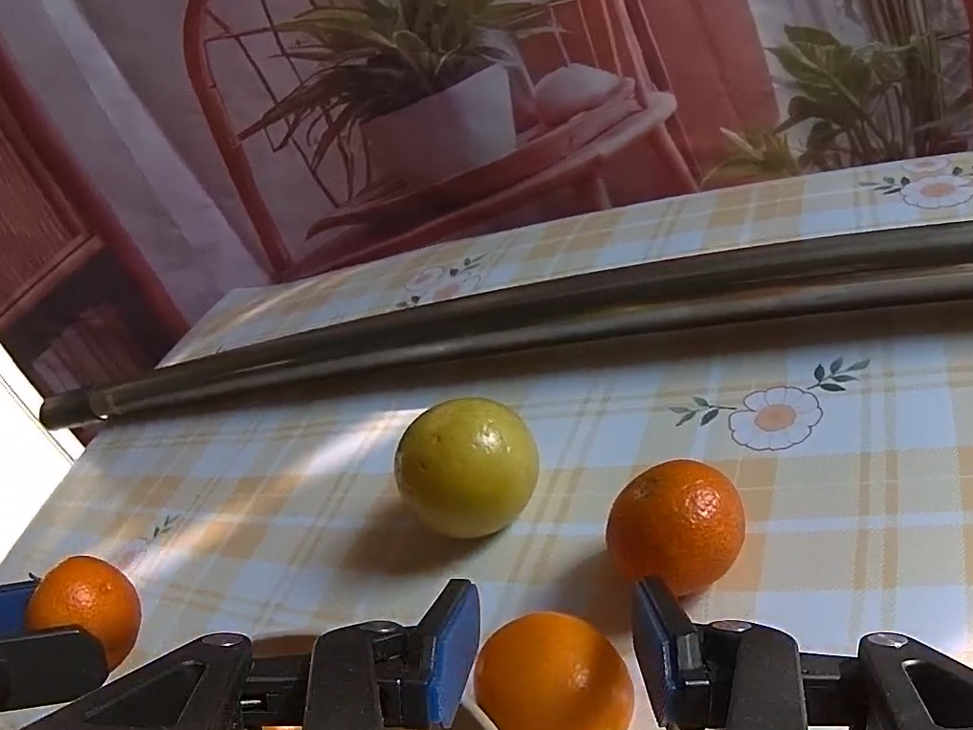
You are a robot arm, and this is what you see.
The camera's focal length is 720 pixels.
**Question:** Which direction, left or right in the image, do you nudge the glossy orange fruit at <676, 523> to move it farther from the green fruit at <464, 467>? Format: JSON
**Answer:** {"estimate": "right"}

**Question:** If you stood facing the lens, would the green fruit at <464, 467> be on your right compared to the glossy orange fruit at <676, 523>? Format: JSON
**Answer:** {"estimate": "yes"}

